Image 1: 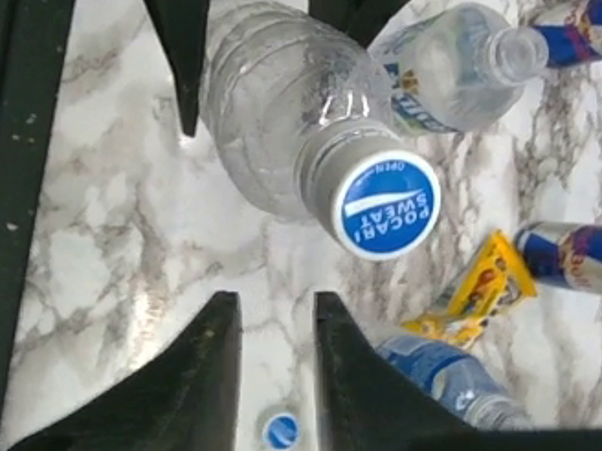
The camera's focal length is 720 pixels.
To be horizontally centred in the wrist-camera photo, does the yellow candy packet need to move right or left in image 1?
Left.
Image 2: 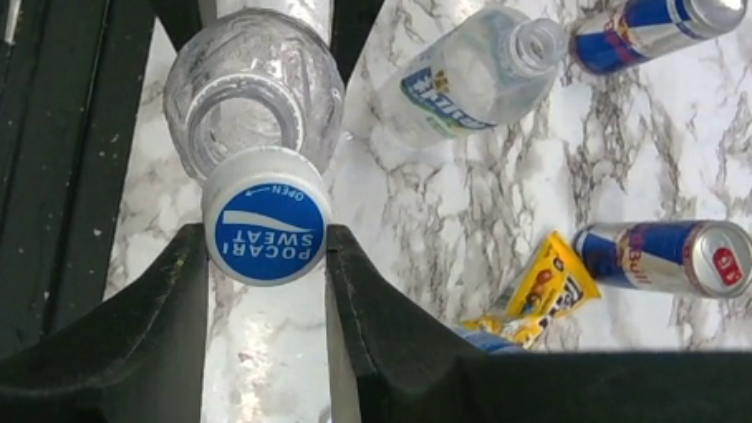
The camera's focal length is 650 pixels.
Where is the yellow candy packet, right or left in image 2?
Right.
